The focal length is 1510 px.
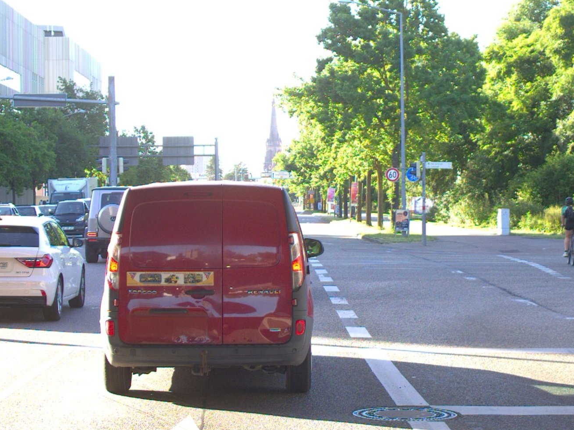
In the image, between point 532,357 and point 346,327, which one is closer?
point 532,357

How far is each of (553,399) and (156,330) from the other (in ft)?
10.9

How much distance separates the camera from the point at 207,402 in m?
12.0

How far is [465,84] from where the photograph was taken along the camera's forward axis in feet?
215

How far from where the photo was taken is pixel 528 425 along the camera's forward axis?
10.9 meters

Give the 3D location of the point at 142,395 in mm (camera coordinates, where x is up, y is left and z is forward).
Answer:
(-1497, 1197, 12503)

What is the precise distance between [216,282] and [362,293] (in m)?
14.7

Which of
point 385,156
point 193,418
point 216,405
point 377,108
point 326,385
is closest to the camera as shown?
point 193,418

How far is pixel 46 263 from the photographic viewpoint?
19730mm

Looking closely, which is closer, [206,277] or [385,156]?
[206,277]

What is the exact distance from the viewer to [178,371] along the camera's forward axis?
12.0 meters

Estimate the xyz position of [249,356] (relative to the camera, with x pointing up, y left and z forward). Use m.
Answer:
(-1.10, 0.29, 11.75)

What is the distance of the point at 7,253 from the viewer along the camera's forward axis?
19536mm

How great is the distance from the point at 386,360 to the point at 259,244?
4.03 meters

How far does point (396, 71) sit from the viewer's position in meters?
69.2

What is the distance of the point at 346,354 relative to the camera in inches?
631

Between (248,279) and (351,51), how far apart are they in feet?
191

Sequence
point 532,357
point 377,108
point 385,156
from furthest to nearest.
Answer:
1. point 385,156
2. point 377,108
3. point 532,357

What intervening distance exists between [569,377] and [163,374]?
3922 mm

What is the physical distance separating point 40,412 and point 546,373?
5.22m

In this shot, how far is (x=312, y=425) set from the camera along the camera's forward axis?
1077 cm

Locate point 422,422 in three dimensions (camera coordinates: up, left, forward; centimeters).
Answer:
(-153, -100, 1117)
